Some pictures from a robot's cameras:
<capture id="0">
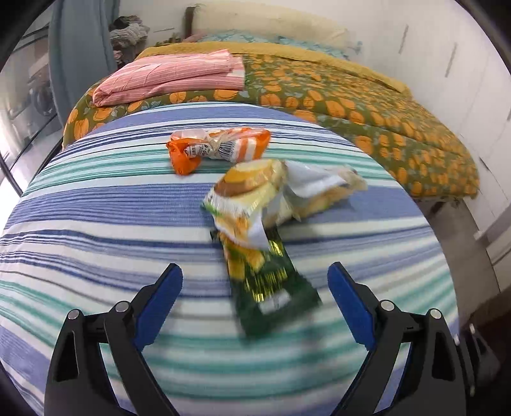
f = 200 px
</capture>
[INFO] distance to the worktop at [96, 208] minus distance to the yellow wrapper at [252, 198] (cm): 4
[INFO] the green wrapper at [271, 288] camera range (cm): 12
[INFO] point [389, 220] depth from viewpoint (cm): 19
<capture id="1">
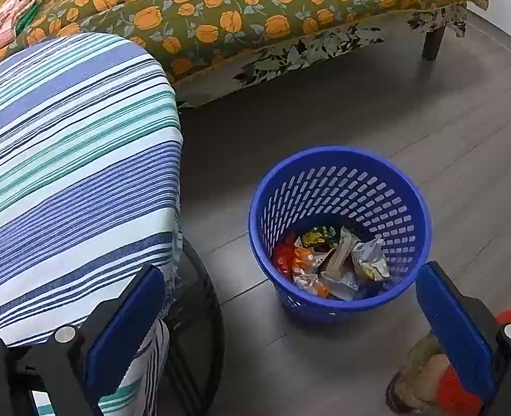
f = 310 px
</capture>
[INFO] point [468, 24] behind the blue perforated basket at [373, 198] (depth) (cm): 73
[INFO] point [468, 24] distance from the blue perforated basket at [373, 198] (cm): 161
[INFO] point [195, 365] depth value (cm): 54
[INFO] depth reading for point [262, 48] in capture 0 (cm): 73
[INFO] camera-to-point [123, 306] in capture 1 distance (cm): 9
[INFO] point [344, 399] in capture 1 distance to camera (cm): 49
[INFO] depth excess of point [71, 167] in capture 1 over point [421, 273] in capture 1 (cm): 11
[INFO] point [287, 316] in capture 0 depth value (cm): 12
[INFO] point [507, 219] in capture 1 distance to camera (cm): 63
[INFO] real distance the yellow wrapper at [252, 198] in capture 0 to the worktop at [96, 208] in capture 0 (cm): 17
